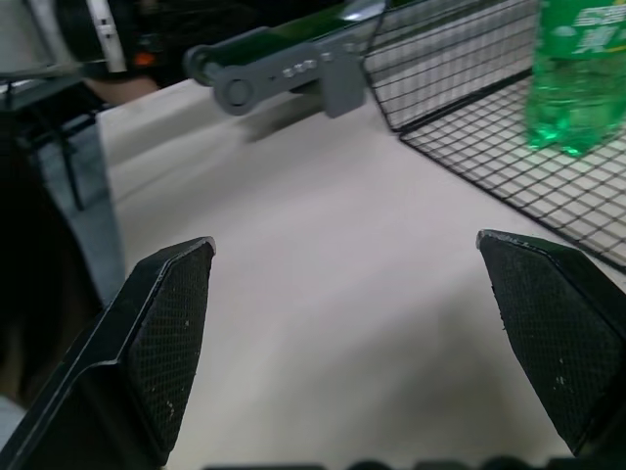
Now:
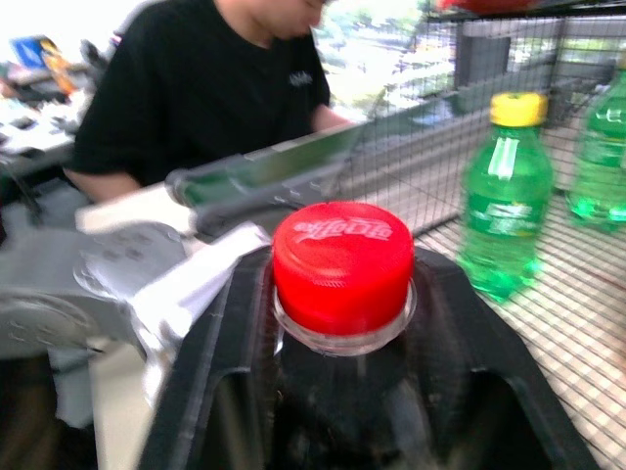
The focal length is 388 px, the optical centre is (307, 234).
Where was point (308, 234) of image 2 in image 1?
moved
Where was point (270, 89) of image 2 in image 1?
out of view
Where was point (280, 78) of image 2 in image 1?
out of view
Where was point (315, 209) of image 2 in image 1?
moved
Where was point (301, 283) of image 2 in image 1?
moved
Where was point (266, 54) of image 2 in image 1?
out of view
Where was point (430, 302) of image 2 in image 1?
on the gripper
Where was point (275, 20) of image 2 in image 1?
out of view
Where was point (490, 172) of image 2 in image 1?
out of view
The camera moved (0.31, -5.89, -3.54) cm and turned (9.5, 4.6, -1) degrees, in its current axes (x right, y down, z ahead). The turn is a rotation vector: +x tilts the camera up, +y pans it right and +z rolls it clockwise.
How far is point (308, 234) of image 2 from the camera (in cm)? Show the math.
Same point in image 1: it moved, so can't triangulate
Estimated depth ≈ 7.4 cm
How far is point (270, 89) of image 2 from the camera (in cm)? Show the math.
Same point in image 1: out of view, so can't triangulate
Estimated depth ≈ 75.7 cm
